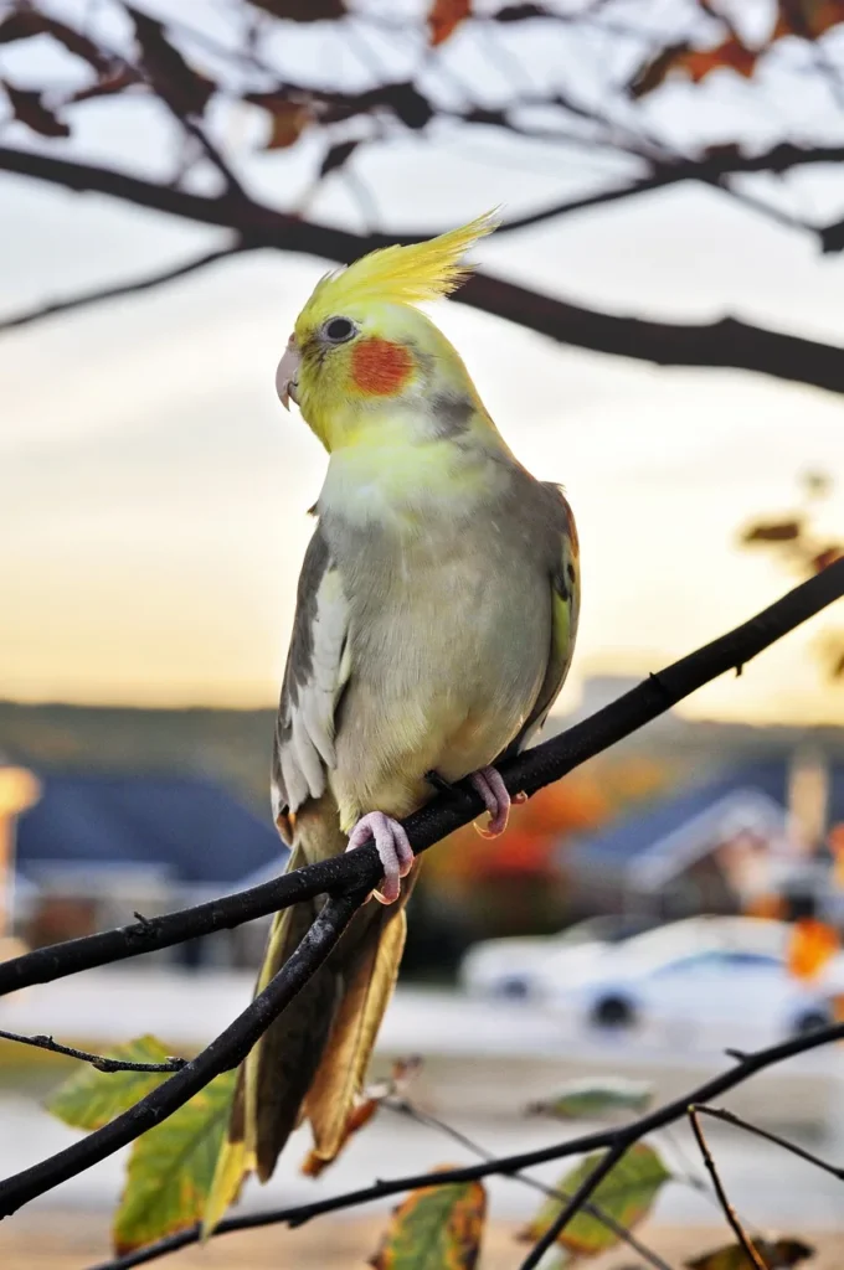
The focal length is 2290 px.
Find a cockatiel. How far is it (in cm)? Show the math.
Location: (396, 656)
Edge pixels: (319, 1152), (457, 230)
Apparent size = √((457 - 319)² + (1152 - 230)²) = 932 px
Physical size ≈ 26.0 cm
Distance = focal length × physical size / apparent size = 2290 × 26.0 / 932 = 63.9 cm
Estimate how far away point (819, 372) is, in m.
0.648
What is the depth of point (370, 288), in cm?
61.2
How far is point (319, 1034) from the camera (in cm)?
67.4
